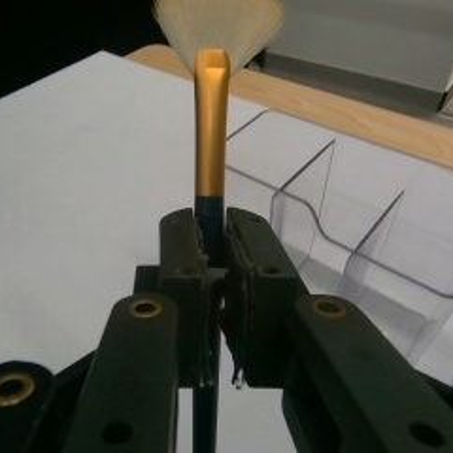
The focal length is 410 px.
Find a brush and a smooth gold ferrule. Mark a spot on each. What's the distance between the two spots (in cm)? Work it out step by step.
Brush: at (218, 31), depth: about 9.0 cm
Smooth gold ferrule: at (212, 65), depth: about 8.9 cm
Difference across the image: about 0.8 cm
Depth difference = 9.0 - 8.9 = 0.1 cm
Distance = sqrt(difference across the image^2 + depth difference^2) = sqrt(0.8^2 + 0.1^2) = 0.8 cm
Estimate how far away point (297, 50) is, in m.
1.73
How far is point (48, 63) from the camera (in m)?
1.03
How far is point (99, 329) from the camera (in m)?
0.26
